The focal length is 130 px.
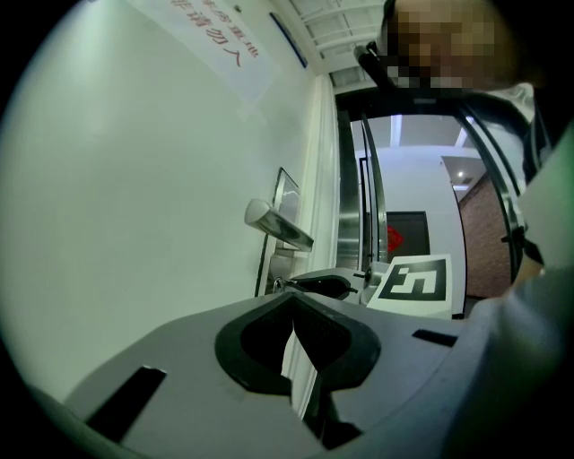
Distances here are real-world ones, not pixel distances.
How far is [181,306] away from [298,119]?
0.424m

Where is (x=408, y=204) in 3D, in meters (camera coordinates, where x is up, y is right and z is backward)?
(0.579, 2.893, -2.600)

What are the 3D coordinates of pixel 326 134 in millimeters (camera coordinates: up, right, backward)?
(305, 125, -378)

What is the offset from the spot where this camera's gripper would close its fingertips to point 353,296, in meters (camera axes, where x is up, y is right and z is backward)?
(-0.028, 0.071, -0.035)

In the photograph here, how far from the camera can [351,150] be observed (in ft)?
2.403

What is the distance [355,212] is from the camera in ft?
2.045

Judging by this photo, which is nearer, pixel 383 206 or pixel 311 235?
pixel 311 235

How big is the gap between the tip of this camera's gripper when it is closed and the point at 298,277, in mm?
88

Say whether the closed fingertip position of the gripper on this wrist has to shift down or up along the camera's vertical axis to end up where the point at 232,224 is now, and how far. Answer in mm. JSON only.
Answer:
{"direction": "up", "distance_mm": 58}

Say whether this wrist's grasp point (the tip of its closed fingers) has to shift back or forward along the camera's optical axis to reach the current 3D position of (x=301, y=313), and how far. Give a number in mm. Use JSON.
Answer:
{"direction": "back", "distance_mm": 20}

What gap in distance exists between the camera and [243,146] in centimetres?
15.9

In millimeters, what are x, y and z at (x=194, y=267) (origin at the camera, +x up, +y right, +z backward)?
(-37, -90, -111)

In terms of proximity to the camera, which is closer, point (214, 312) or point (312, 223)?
point (214, 312)

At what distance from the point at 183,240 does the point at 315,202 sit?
0.821 ft

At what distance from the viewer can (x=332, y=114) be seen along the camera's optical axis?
0.462 metres

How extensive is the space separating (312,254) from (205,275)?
19.9 centimetres

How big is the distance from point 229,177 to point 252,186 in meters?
0.038

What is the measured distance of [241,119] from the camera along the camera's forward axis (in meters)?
0.150

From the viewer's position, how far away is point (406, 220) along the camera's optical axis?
107.83 inches

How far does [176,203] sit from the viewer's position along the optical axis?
98 mm

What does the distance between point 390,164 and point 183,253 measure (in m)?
4.247

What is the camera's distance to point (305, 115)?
334mm

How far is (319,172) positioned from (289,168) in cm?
9.9

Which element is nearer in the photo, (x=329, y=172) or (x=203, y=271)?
(x=203, y=271)

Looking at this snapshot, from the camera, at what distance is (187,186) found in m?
0.106

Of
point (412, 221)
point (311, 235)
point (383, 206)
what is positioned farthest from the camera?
point (412, 221)

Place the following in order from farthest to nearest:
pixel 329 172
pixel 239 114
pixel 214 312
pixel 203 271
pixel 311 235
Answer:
pixel 329 172 → pixel 311 235 → pixel 239 114 → pixel 203 271 → pixel 214 312
